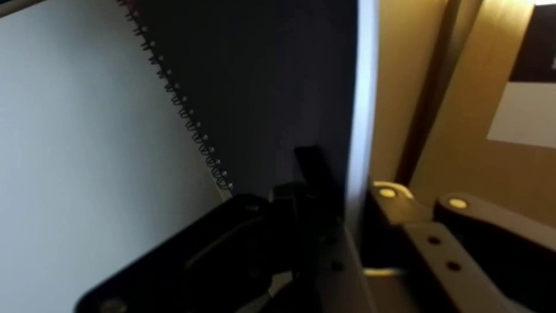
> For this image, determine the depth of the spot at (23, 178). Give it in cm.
125.4 cm
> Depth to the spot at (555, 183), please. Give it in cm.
22.6 cm
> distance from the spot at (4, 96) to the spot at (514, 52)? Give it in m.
1.308 m
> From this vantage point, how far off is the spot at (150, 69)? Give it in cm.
154.4 cm
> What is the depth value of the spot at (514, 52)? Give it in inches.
10.5 in
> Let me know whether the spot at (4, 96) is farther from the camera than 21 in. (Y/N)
Y
